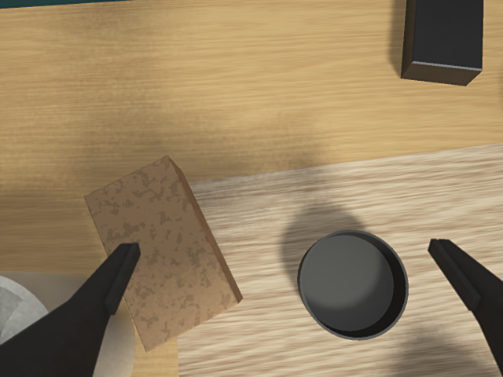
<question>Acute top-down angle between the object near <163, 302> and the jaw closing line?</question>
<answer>64°.</answer>
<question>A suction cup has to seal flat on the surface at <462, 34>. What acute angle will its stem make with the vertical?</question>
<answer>0°.</answer>
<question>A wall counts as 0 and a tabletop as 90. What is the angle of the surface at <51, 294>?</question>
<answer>1°.</answer>
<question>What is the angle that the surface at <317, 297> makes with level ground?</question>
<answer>0°.</answer>
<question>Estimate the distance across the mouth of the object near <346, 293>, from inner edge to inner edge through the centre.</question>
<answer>5.1cm.</answer>
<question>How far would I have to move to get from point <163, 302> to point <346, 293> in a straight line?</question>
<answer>9.7cm.</answer>
